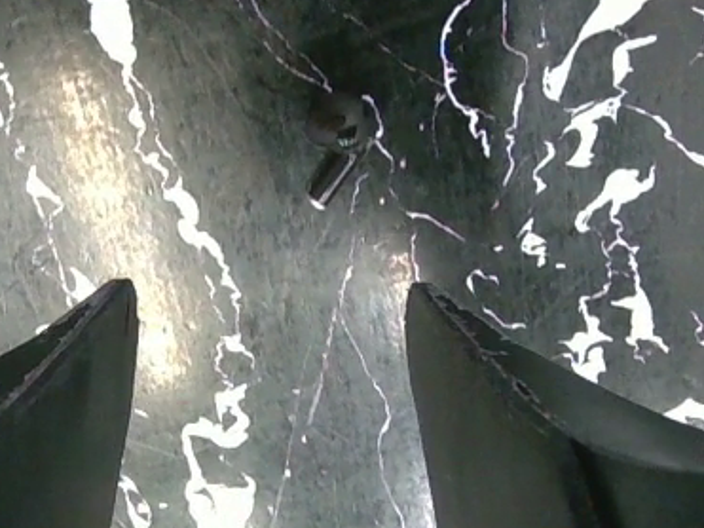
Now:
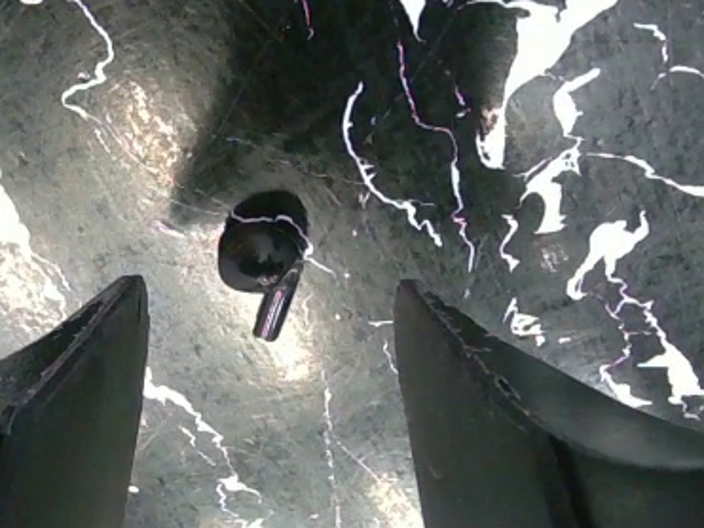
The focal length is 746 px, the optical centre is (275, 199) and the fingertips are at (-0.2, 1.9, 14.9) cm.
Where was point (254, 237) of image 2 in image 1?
[344, 104]
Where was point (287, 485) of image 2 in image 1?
[282, 354]
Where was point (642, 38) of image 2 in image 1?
[694, 20]
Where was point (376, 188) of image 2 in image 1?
[452, 92]
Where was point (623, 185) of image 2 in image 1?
[645, 139]
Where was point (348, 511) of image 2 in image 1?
[329, 393]
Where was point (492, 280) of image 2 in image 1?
[519, 197]
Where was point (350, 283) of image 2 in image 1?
[402, 172]
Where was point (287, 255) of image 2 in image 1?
[369, 125]
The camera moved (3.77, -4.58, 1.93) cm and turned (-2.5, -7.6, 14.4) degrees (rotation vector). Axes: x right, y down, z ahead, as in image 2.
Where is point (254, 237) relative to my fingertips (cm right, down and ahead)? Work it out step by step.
Match in image 1: (344, 104)
Lens distortion: small
Corrected for the turn = (344, 104) rotated by (2.5, 7.6, -14.4) degrees = (415, 42)
Shift in y = 42 - 237 = -195 px
Pixels from centre = 42 - 199 = -157 px
Depth = (focal length * move down - pixels from centre * move ahead) / shift = (746 * (-4.58) - (-157) * 1.93) / (-195) = (-3416.68 - (-303.01)) / (-195) = -3113.67 / (-195) = 16.0 cm
Right of the camera = (x - centre x) * depth / focal length = (254 - 275) * 16.0 / 746 = -0.5 cm
Down from the camera = (y - centre y) * depth / focal length = (237 - 199) * 16.0 / 746 = 0.8 cm
Offset = (right, down, depth) - fingertips = (-0.5, 0.8, 16.0) - (-0.2, 1.9, 14.9) = (-0.3, -1.1, 1.1) cm
Is that point where the fingertips would close? no
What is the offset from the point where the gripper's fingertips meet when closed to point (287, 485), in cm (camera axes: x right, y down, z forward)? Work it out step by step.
Match in image 1: (282, 354)
Lens distortion: small
Corrected for the turn = (282, 354) rotated by (2.5, 7.6, -14.4) degrees = (415, 303)
Shift in y = 303 - 485 = -182 px
Pixels from centre = 303 - 199 = 104 px
Depth = (focal length * move down - pixels from centre * move ahead) / shift = (746 * (-4.58) - 104 * 1.93) / (-182) = (-3416.68 - 200.72) / (-182) = -3617.4 / (-182) = 19.9 cm
Right of the camera = (x - centre x) * depth / focal length = (287 - 275) * 19.9 / 746 = 0.3 cm
Down from the camera = (y - centre y) * depth / focal length = (485 - 199) * 19.9 / 746 = 7.6 cm
Offset = (right, down, depth) - fingertips = (0.3, 7.6, 19.9) - (-0.2, 1.9, 14.9) = (0.5, 5.7, 5.0) cm
Is that point where the fingertips would close? no
